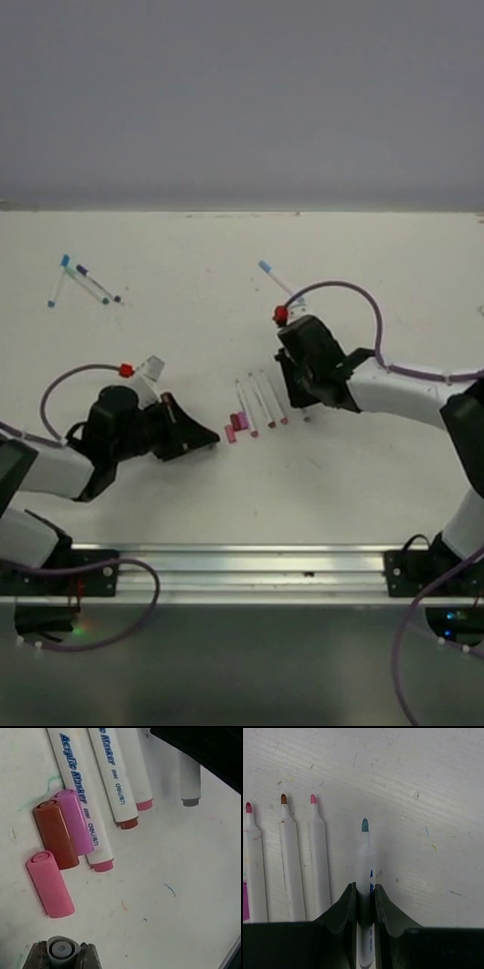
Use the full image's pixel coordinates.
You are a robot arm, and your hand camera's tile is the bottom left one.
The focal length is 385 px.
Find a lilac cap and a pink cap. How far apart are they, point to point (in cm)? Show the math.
Lilac cap: pixel (74, 815), depth ~ 17.4 cm
Pink cap: pixel (50, 884), depth ~ 16.8 cm
Gap in the image plane ~ 3.3 cm
Depth gap = 17.4 - 16.8 = 0.6 cm
Straight-line distance = sqrt(gap in the image plane**2 + depth gap**2) = sqrt(3.3**2 + 0.6**2) = 3.4 cm
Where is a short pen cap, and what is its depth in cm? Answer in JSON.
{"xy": [61, 949], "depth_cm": 12.9}
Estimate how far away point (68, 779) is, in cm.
17.6
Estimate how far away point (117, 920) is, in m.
0.233
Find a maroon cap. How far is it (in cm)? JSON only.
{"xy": [56, 835], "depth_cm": 16.8}
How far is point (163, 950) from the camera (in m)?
0.297
